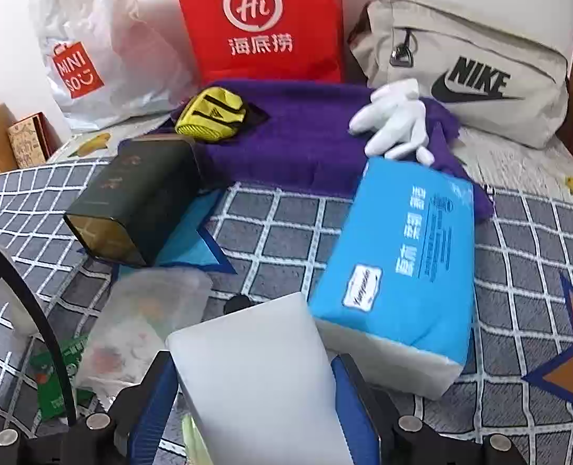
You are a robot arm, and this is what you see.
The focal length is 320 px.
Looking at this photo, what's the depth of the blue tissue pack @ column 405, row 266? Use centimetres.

Approx. 16.7 cm

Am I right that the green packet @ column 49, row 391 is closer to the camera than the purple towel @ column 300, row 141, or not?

Yes

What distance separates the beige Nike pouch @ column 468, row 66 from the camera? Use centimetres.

Approx. 35.0 cm

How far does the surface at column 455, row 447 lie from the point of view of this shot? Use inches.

Approx. 2.5 in

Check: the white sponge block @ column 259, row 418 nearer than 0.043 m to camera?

No

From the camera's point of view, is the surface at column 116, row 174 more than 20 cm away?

Yes

